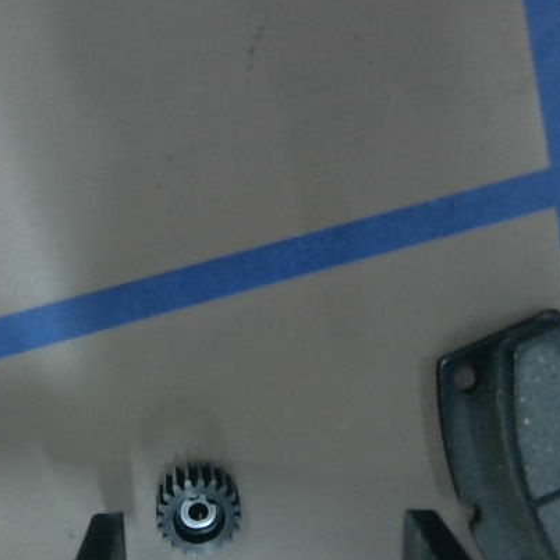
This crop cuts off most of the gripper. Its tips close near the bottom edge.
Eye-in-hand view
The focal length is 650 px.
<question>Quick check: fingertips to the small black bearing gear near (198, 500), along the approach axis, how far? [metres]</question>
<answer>0.006 m</answer>
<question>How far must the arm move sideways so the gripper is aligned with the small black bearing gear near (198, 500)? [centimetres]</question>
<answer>left: 1.6 cm</answer>
